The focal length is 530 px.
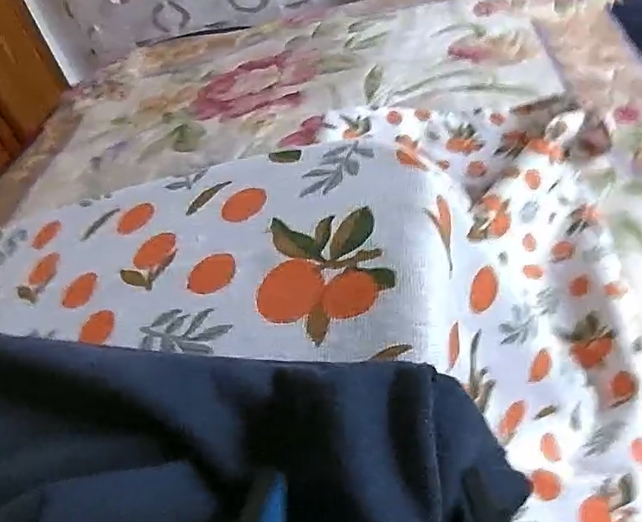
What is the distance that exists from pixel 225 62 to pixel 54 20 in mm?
1326

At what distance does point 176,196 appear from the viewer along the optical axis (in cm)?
24.0

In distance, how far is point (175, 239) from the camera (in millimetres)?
215

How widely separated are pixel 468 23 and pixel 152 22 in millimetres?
1425

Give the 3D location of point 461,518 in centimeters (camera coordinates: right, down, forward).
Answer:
(2.7, 5.0, 9.4)

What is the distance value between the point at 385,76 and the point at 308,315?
744 millimetres

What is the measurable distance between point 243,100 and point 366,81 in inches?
8.66

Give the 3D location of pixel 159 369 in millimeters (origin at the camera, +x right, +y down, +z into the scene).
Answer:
(-42, 27, 134)

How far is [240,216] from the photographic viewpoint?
0.211 m

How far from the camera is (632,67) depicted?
0.694m

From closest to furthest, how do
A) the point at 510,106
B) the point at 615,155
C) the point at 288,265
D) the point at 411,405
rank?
the point at 411,405 < the point at 288,265 < the point at 615,155 < the point at 510,106

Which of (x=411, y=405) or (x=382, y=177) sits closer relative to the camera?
(x=411, y=405)

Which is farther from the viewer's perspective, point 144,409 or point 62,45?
point 62,45

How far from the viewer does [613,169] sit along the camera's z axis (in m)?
0.487

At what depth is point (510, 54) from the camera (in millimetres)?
788

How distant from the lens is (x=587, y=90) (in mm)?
668

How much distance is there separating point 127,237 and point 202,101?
81.0 cm

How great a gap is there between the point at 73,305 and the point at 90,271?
0.061 feet

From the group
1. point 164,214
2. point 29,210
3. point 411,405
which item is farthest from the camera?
point 29,210

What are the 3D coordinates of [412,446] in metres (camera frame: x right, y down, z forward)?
(0.019, 0.038, 0.105)

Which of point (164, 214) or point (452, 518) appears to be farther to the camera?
point (164, 214)

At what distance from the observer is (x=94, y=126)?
104.6cm

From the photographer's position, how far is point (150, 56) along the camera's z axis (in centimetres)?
125.6
